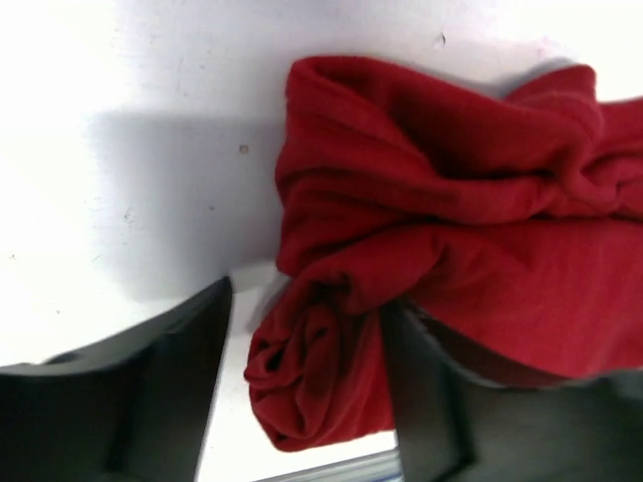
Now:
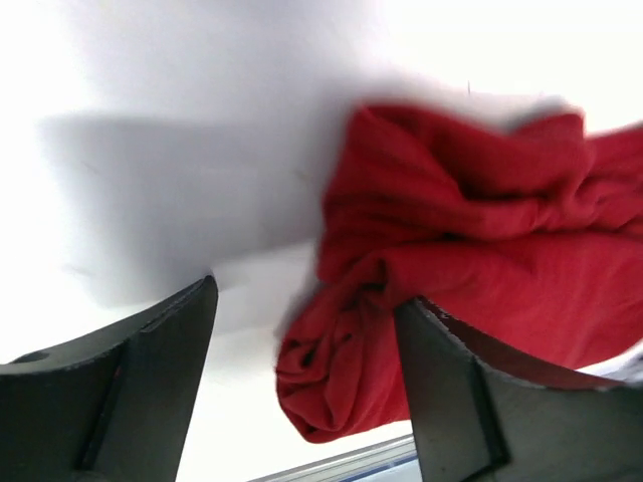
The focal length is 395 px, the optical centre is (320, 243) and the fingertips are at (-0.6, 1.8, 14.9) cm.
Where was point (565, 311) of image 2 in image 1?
[578, 313]
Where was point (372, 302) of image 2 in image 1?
[338, 298]
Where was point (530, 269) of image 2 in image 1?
[529, 262]
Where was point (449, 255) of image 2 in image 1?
[426, 246]
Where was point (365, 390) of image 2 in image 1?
[339, 394]
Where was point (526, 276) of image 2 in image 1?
[525, 270]
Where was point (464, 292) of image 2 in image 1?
[446, 291]
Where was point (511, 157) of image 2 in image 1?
[496, 121]
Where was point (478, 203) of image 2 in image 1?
[456, 180]
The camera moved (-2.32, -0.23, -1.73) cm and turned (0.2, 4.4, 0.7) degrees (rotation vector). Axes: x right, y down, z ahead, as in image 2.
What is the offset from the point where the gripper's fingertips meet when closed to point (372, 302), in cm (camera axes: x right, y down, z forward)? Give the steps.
In image 1: (338, 298)
Lens distortion: small
With the camera's turn undone = (338, 298) rotated by (-0.2, -4.4, -0.7) degrees = (308, 299)
Shift in x = 308 - 372 = -64 px
Pixels from centre = 308 - 320 = -12 px
Depth = (focal length · move right - pixels from centre · move ahead) / shift = (395 · (-2.32) - (-12) · (-1.73)) / (-64) = (-916.4 - 20.76) / (-64) = -937.16 / (-64) = 14.6 cm
Right of the camera = (x - centre x) · depth / focal length = (372 - 320) · 14.6 / 395 = 1.9 cm
Down from the camera = (y - centre y) · depth / focal length = (302 - 243) · 14.6 / 395 = 2.2 cm
Offset = (right, down, depth) - fingertips = (1.9, 2.2, 14.6) - (-0.6, 1.8, 14.9) = (2.5, 0.4, -0.3) cm
Is that point where the fingertips would close? maybe
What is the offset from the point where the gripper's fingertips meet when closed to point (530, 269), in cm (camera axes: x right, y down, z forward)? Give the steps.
In image 1: (529, 262)
Lens distortion: small
With the camera's turn undone = (529, 262) rotated by (-0.2, -4.4, -0.7) degrees = (492, 260)
Shift in x = 492 - 530 = -38 px
Pixels from centre = 492 - 320 = 172 px
Depth = (focal length · move right - pixels from centre · move ahead) / shift = (395 · (-2.32) - 172 · (-1.73)) / (-38) = (-916.4 - (-297.56)) / (-38) = -618.84 / (-38) = 16.3 cm
Right of the camera = (x - centre x) · depth / focal length = (530 - 320) · 16.3 / 395 = 8.7 cm
Down from the camera = (y - centre y) · depth / focal length = (269 - 243) · 16.3 / 395 = 1.1 cm
Offset = (right, down, depth) - fingertips = (8.7, 1.1, 16.3) - (-0.6, 1.8, 14.9) = (9.3, -0.7, 1.4) cm
Is that point where the fingertips would close? no
